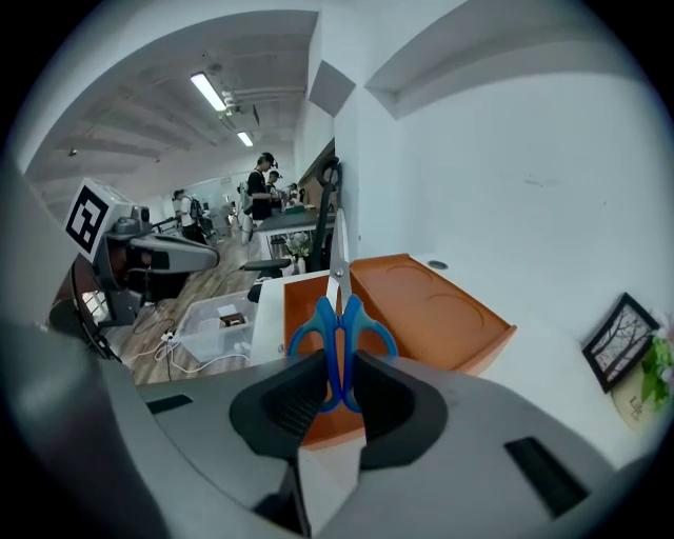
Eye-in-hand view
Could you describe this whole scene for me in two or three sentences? A wide fisheye view looks out over a gripper at a white surface in a bright, white-walled room. Several objects sit nearby, including an orange-brown box and a framed picture of bare trees, while a clear plastic bin rests on the wood-look floor. In the background, a few people stand near tables under ceiling lights.
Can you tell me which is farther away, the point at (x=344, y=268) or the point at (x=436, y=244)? the point at (x=436, y=244)
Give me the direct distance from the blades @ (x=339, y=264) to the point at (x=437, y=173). 64.6 cm
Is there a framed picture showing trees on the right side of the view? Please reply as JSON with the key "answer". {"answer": "yes"}
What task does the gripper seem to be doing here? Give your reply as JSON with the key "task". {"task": "holding a pair of blue-handled scissors over an open orange-brown box, perhaps putting them in or taking them out"}
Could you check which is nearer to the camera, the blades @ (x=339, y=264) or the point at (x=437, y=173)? the blades @ (x=339, y=264)
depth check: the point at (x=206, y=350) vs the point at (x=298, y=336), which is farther the point at (x=206, y=350)
